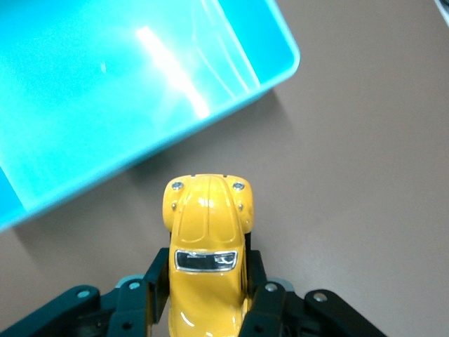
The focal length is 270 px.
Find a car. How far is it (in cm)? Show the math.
Location: (208, 208)
Endpoints: (169, 255), (245, 255)
Size in pixels = 245 - 169 = 76 px
Actual size ≈ 3.8 cm
Depth = focal length * actual size / size in pixels = 270 * 3.8 / 76 = 13.5 cm
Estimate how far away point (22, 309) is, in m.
0.306
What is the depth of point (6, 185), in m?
0.293
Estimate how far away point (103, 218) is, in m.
0.307
